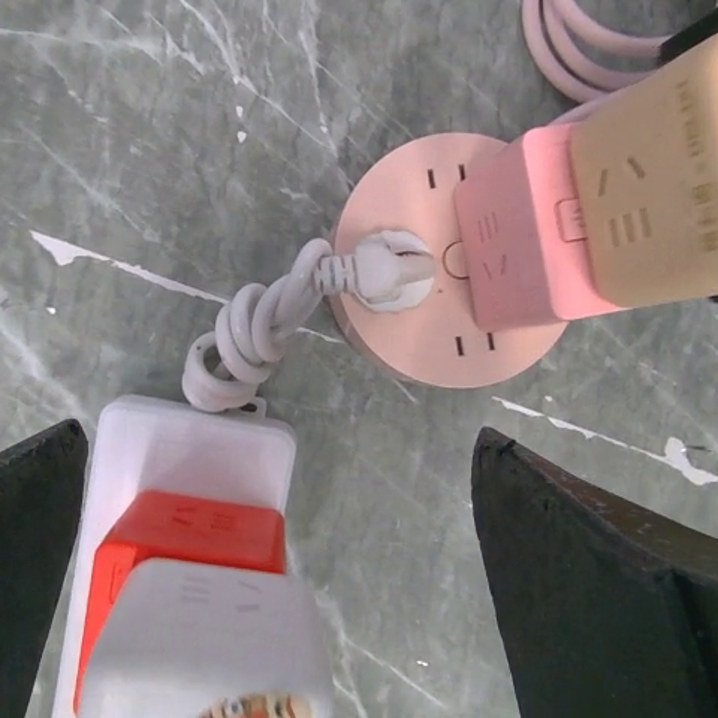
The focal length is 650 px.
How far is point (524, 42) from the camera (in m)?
0.279
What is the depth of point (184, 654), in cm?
14.4
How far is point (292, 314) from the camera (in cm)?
22.9
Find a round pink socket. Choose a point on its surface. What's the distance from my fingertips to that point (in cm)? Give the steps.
Where the fingertips would meet: pixel (278, 439), depth: about 14.9 cm
Round pink socket: pixel (424, 340), depth: about 24.9 cm
Ahead = object depth - fingertip depth = 24.9 - 14.9 = 10.0 cm
Right of the fingertips: about 5.2 cm
Down from the fingertips: about -2.6 cm
Distance = sqrt(ahead^2 + right^2 + down^2) = sqrt(10.0^2 + 5.2^2 + (-2.6)^2) = 11.6 cm
